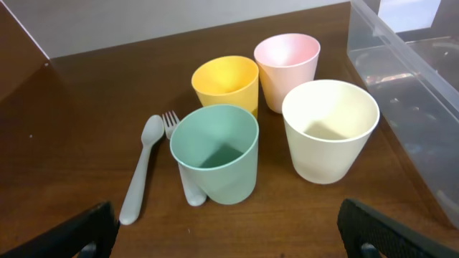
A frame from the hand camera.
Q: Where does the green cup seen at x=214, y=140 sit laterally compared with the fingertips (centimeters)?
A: 1.7 cm left
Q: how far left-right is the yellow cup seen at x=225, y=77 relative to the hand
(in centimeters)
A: 0.6 cm left
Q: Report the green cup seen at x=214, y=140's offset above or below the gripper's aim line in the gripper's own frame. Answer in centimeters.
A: 4.9 cm down
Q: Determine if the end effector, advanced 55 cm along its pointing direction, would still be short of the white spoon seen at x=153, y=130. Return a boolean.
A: False
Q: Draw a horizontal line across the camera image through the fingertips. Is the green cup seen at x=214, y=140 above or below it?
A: Above
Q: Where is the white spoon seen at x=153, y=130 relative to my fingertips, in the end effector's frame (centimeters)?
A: 10.9 cm left, 7.4 cm down, 22.7 cm forward
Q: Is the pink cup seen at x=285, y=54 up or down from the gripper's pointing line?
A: Up
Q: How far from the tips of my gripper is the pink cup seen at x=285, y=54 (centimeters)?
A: Around 26.5 cm
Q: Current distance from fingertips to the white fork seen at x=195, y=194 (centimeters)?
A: Around 16.6 cm
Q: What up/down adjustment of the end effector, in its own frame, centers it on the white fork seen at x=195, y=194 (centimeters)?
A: 10.2 cm down
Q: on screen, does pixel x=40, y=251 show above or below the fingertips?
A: Below
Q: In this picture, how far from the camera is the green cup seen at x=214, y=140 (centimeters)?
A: Around 25.2 cm
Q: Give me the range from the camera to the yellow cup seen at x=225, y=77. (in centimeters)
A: Around 29.9 cm
